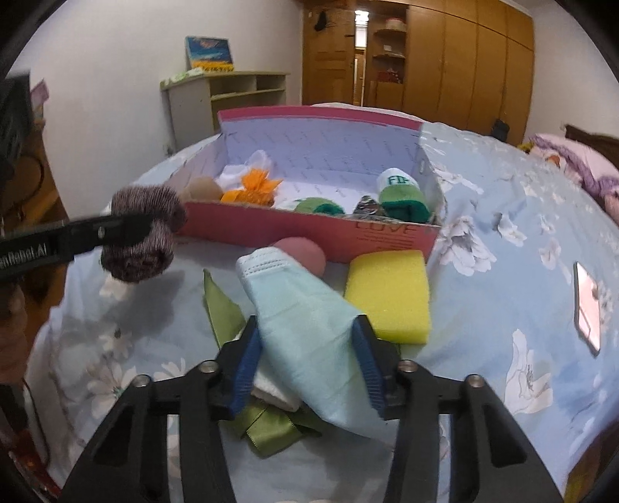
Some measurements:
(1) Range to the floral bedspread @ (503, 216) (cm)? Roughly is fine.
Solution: Looks like 23 cm.
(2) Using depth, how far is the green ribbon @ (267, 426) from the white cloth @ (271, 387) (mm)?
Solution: My estimate is 27 mm.
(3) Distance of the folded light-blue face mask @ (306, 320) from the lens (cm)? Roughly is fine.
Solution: Estimated at 11 cm.
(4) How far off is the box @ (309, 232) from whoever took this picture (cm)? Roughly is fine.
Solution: The box @ (309, 232) sits about 18 cm away.
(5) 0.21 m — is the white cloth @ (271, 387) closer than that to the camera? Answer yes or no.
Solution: Yes
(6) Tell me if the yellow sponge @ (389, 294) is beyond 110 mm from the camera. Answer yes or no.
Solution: Yes
